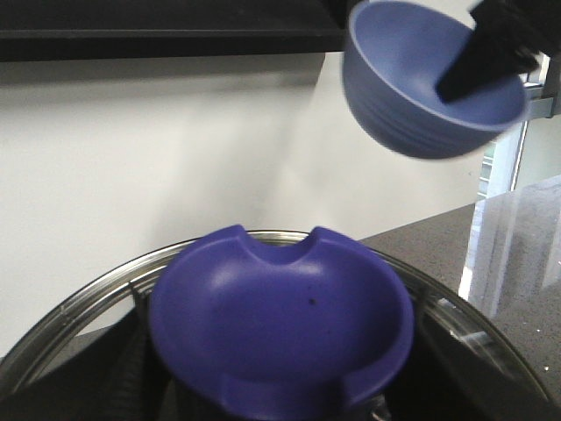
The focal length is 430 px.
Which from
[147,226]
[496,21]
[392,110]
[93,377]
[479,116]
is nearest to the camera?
[93,377]

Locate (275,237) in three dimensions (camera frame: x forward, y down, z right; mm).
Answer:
(209, 21, -3)

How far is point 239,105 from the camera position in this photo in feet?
1.67

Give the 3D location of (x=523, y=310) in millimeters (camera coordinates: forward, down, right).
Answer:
(536, 144, 298)

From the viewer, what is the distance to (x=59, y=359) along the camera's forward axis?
0.21 meters

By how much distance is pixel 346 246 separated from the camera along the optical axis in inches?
4.04

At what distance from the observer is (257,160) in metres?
0.55

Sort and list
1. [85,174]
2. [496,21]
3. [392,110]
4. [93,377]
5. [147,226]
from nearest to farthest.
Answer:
[93,377], [392,110], [496,21], [85,174], [147,226]

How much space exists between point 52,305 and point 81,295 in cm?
36.4

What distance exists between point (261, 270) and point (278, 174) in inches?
18.56

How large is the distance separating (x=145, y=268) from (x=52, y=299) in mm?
357

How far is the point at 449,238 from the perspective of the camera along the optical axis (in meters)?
0.70

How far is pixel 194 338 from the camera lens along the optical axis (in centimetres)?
8.6

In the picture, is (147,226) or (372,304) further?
(147,226)

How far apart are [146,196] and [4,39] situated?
21.1 cm

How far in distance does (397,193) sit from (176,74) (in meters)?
0.41

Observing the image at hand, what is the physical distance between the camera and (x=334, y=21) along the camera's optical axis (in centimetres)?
47.8

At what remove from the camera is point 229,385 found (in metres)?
0.07

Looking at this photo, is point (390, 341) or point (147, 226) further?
point (147, 226)

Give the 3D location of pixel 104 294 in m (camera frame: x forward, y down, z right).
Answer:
(0.167, 0.039, -0.068)

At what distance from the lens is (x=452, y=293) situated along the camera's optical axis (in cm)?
18.2

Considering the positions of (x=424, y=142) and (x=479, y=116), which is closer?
(x=424, y=142)

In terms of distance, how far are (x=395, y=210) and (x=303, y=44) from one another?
366 mm
